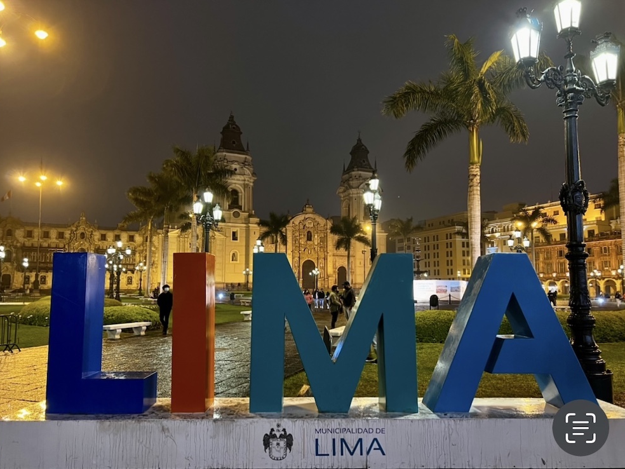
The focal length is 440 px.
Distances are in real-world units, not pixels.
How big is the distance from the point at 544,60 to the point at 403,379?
42.2ft

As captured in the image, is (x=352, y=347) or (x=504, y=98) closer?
(x=352, y=347)

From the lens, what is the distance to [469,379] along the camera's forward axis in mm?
3920

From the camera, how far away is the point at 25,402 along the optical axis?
621 cm

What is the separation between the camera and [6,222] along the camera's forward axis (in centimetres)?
7797

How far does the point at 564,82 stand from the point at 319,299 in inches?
1209

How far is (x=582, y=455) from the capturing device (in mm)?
3612

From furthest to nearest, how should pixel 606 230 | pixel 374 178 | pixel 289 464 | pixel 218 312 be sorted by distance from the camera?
pixel 606 230
pixel 218 312
pixel 374 178
pixel 289 464

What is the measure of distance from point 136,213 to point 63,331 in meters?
35.2

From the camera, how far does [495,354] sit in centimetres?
397

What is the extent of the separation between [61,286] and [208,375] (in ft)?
5.07

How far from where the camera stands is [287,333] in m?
15.8

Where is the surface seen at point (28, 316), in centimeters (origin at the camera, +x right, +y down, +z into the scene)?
(-1151, 334, 1798)

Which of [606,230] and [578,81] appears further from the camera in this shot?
[606,230]

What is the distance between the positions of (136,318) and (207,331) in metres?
13.5

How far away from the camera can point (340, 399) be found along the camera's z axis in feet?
13.0

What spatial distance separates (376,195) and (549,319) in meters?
10.1

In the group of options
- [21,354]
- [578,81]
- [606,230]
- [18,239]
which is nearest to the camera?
[578,81]

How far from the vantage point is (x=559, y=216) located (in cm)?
7650

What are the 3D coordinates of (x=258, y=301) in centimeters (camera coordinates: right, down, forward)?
(-50, 61, 404)

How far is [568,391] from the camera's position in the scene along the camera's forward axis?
3917mm

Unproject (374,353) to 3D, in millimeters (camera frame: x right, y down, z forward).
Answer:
(1468, 2811, 10527)

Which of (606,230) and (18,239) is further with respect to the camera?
(18,239)
